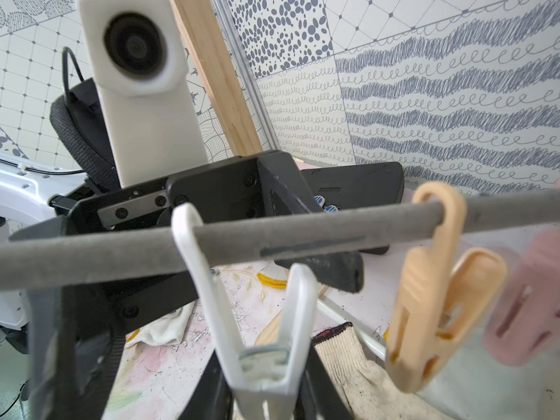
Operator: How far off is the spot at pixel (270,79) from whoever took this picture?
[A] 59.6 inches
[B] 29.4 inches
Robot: B
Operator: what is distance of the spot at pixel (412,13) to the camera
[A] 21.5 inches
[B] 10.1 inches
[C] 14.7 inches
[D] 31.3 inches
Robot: C
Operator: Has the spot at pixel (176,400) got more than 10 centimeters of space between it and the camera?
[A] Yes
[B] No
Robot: A
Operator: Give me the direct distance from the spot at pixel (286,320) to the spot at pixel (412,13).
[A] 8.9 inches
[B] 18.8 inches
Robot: B
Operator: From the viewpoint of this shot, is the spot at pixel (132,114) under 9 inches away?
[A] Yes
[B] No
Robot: A
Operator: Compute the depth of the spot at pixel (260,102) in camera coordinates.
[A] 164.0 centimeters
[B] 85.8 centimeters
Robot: B
